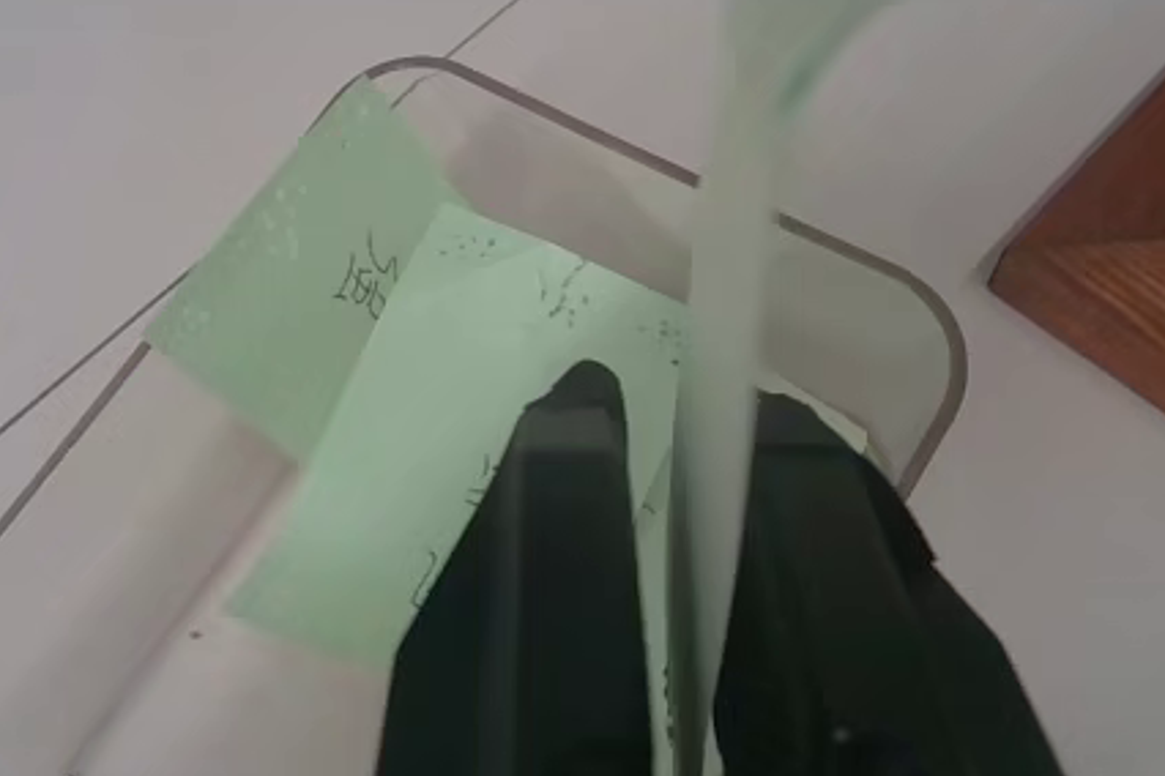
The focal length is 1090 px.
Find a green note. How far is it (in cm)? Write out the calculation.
Position in the image: (272, 323)
Endpoints: (222, 397), (424, 149)
Span in pixels = sqrt((424 - 222)**2 + (397 - 149)**2) = 320 px
Physical span ~ 5.1 cm
Depth = focal length * physical span / span in pixels = 1090 * 5.1 / 320 = 17.4 cm
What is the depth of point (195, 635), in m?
0.204
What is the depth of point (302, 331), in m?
0.172
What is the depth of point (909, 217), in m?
0.194
